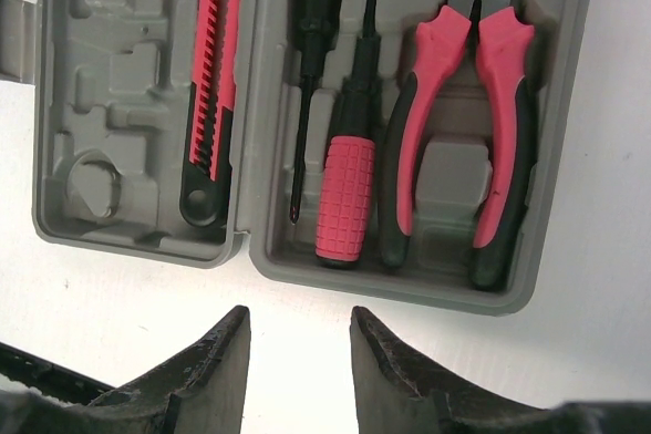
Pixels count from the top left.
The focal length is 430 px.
Q1. Left or right: which way does the grey moulded tray at column 107, row 63 travel to reach the red-and-black cutter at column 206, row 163 in this shot?
Options: left | right
A1. right

Q2. When the grey moulded tray at column 107, row 63 is moved to the red-and-black cutter, is the motion up or down in the image?
Options: up | down
A2. down

